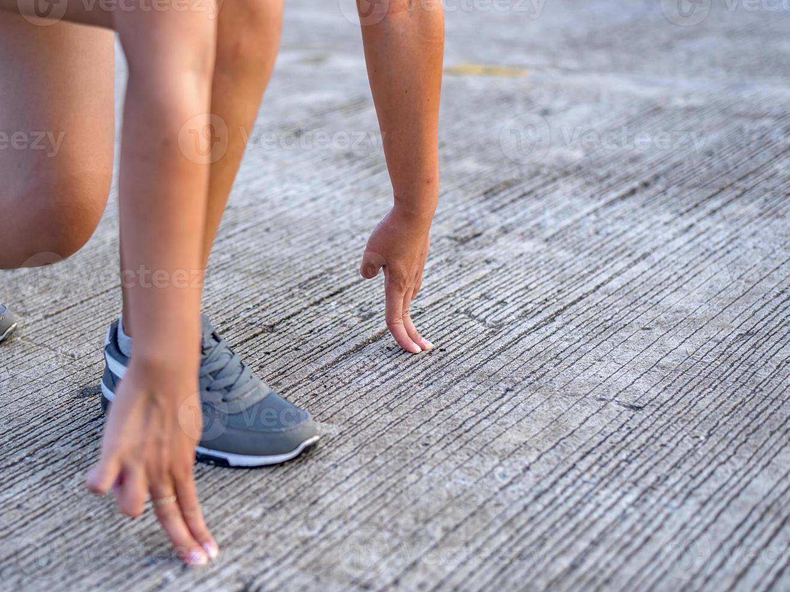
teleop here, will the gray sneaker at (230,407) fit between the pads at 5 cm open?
no
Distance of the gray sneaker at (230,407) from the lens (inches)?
54.4 in
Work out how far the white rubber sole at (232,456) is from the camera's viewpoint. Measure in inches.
54.2 in
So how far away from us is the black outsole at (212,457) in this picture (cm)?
138.2 cm
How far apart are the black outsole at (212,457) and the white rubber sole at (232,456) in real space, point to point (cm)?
2.1 cm
